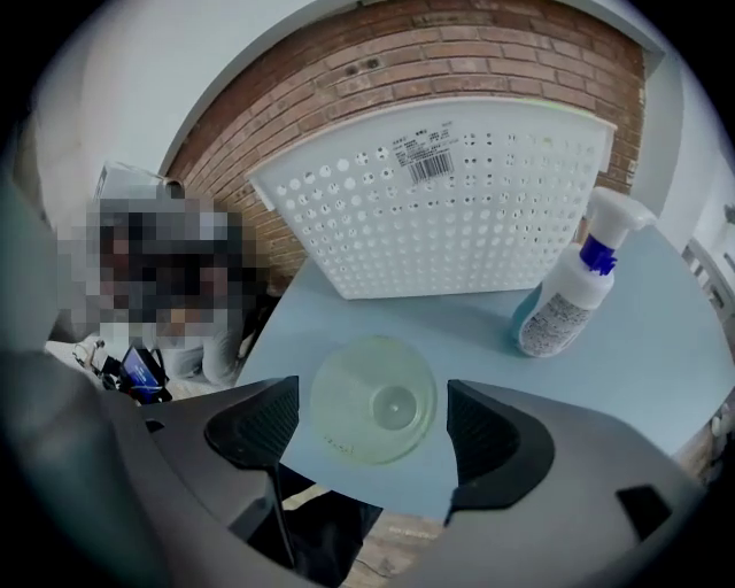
How much distance lies between the spot at pixel (416, 152) and the spot at pixel (285, 353), point to point (cm)? Just the number.
=> 29.7
How far is the spot at pixel (489, 377) located from the white basket at (459, 208) (cm)? Just the number.
=> 18.1
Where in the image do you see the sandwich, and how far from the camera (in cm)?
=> Not in this picture
Need to know the nearer one: the spot at pixel (405, 323) or the spot at pixel (233, 356).
=> spot at pixel (405, 323)
